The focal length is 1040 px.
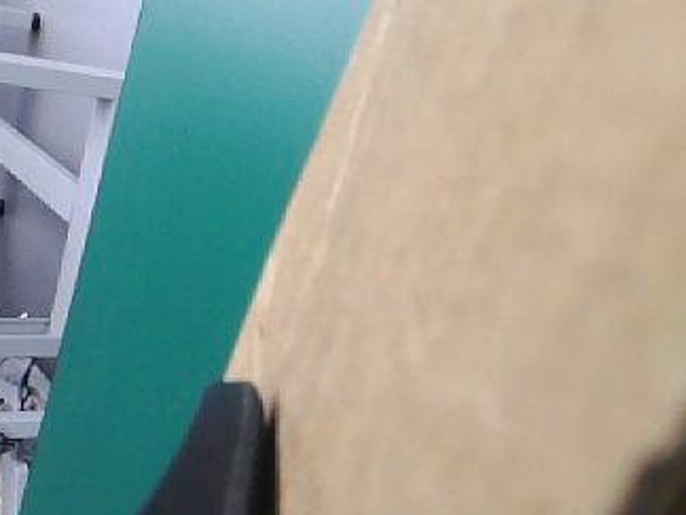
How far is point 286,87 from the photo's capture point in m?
0.417

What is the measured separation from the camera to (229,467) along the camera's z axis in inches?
3.78

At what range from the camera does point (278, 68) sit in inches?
16.66

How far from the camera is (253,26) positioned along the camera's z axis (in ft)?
1.445

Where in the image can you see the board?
(615, 149)

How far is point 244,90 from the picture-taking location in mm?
443

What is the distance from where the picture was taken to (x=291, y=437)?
0.100 meters

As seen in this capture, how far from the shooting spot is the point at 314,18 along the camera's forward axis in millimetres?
407
